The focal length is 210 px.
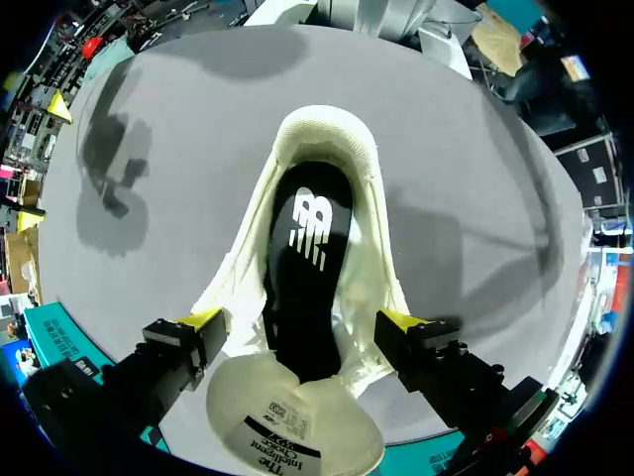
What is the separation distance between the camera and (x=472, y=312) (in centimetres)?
19.4

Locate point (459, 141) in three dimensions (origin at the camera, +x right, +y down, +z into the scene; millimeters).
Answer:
(188, -121, 194)

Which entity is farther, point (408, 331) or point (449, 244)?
point (449, 244)

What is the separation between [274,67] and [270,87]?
3.7cm

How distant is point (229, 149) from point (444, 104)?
276mm

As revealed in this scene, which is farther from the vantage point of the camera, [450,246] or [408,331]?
[450,246]

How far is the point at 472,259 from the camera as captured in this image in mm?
194

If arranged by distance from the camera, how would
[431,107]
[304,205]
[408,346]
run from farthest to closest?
[431,107], [304,205], [408,346]

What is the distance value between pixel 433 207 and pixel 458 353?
0.178 m

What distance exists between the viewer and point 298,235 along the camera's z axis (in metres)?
0.156

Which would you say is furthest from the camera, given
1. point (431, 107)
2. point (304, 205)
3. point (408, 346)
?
point (431, 107)

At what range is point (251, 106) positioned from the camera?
0.197 m

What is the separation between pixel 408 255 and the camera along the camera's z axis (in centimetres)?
19.5

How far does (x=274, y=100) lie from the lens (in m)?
0.196

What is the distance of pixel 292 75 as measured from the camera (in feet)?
0.643

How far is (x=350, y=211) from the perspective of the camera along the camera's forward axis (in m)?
0.152

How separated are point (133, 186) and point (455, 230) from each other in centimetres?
40.1

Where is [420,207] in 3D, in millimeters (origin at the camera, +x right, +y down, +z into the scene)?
(115, -31, 195)

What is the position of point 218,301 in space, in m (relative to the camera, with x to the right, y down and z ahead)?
(-0.049, 0.034, 0.101)

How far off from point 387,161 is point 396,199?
0.135 ft

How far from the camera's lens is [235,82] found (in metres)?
0.197

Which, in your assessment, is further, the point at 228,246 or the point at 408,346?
the point at 228,246

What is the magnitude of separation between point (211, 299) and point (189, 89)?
277mm
